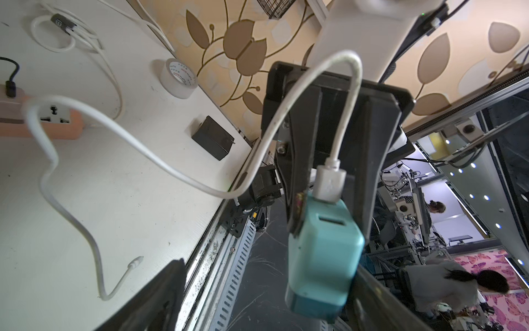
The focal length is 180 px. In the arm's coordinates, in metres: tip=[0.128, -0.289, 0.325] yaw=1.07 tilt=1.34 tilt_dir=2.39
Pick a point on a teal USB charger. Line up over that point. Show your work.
Teal USB charger: at (323, 258)
Going straight down, the gripper lands at: (263, 269)
Offset right in the image ≈ 0.003 m
Offset up in the image ≈ -0.002 m
Image right, in the arm's axes = (cos(yaw), sin(yaw)) = (cos(1.07), sin(1.07)) = (0.480, 0.877)
Image up, in the arm's axes = (-sin(yaw), cos(yaw)) = (-0.877, 0.480)
Move = offset right × image right + offset up × image up = 0.003 × (0.480, 0.877) + (-0.002) × (-0.877, 0.480) = (0.003, 0.002) m
Goal = tip + move = (0.128, -0.289) + (0.003, 0.002) = (0.131, -0.287) m
Length of the move = √(0.003² + 0.002²) = 0.004 m
Lined up before the move (within 0.02 m)? 0.004 < 0.02, so yes
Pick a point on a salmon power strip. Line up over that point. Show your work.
Salmon power strip: at (45, 122)
Going straight down, the gripper lands at: (263, 269)
Offset right in the image ≈ -0.186 m
Offset up in the image ≈ 0.201 m
Image right, in the arm's axes = (cos(yaw), sin(yaw)) = (cos(1.07), sin(1.07)) = (0.480, 0.877)
Image up, in the arm's axes = (-sin(yaw), cos(yaw)) = (-0.877, 0.480)
Move = offset right × image right + offset up × image up = -0.186 × (0.480, 0.877) + 0.201 × (-0.877, 0.480) = (-0.266, -0.067) m
Goal = tip + move = (0.128, -0.289) + (-0.266, -0.067) = (-0.138, -0.356) m
Length of the move = √((-0.266)² + (-0.067)²) = 0.274 m
Lined up before the move (within 0.02 m)? 0.274 ≥ 0.02, so no
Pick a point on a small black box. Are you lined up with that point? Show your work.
Small black box: at (213, 137)
Going straight down, the gripper lands at: (263, 269)
Offset right in the image ≈ 0.056 m (measured in the arm's xy plane; from this camera angle, the point appears left of the landing spot)
Offset up in the image ≈ 0.368 m
Image right, in the arm's axes = (cos(yaw), sin(yaw)) = (cos(1.07), sin(1.07)) = (0.480, 0.877)
Image up, in the arm's axes = (-sin(yaw), cos(yaw)) = (-0.877, 0.480)
Move = offset right × image right + offset up × image up = 0.056 × (0.480, 0.877) + 0.368 × (-0.877, 0.480) = (-0.296, 0.226) m
Goal = tip + move = (0.128, -0.289) + (-0.296, 0.226) = (-0.168, -0.063) m
Length of the move = √((-0.296)² + 0.226²) = 0.372 m
Lined up (within 0.02 m)? 0.372 ≥ 0.02, so no
